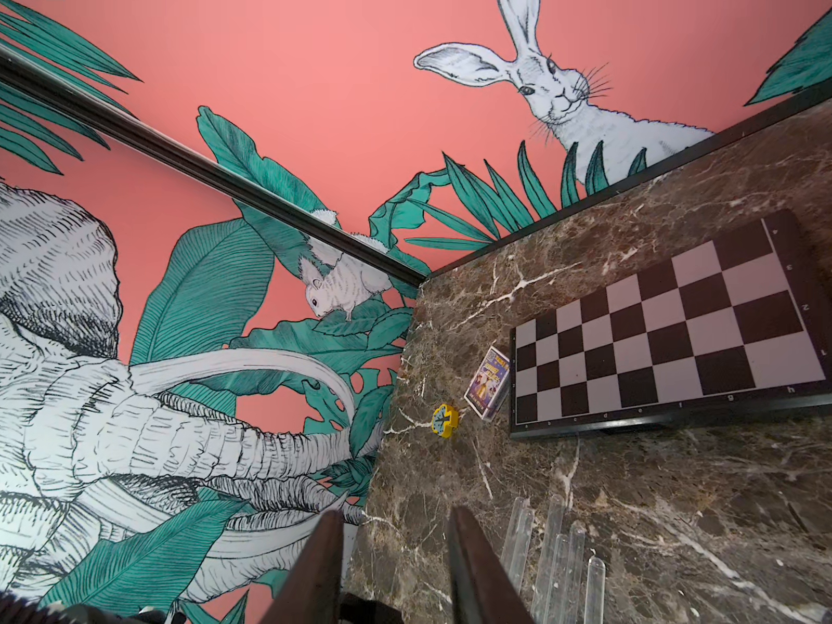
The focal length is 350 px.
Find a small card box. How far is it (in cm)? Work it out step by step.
Pixel: (488, 384)
Endpoints: (475, 411), (507, 356)
Apparent span = sqrt((507 - 475)^2 + (411 - 356)^2) = 64 px
Physical span: about 9.0 cm
Distance = focal length * physical span / apparent span = 350 * 9.0 / 64 = 49.2 cm
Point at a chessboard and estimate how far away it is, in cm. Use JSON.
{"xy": [664, 335], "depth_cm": 31.7}
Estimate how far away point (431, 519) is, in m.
0.55
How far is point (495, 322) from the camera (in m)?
0.58
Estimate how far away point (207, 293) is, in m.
0.71
